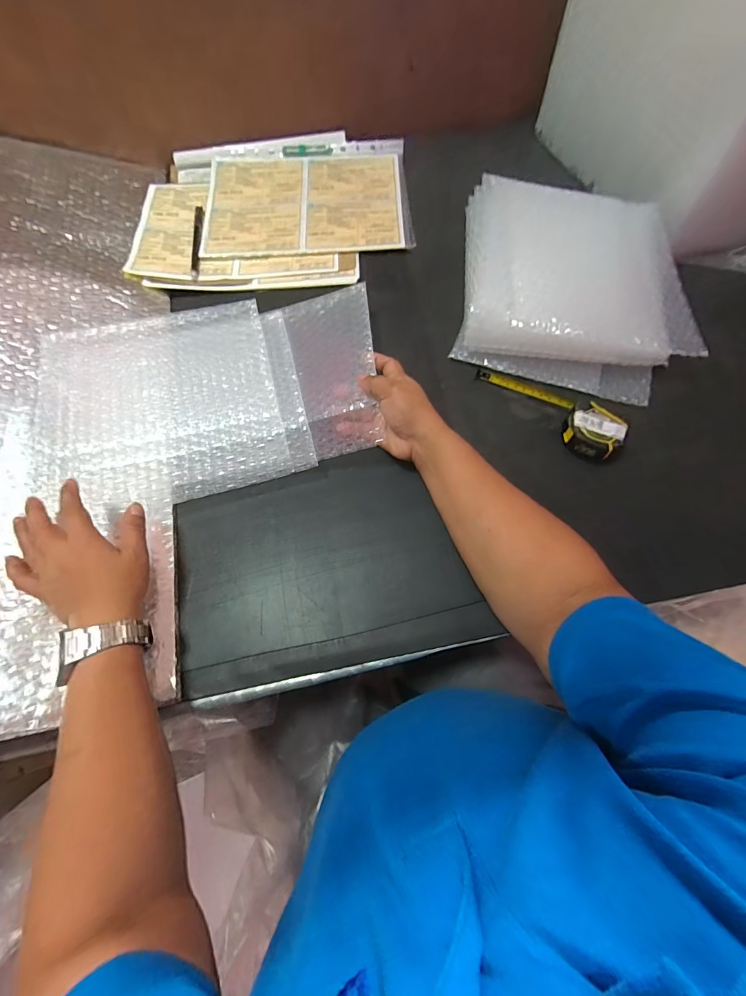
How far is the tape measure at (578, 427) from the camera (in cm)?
44.6
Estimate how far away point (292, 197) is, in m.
0.603
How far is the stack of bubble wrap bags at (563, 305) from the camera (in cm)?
47.9
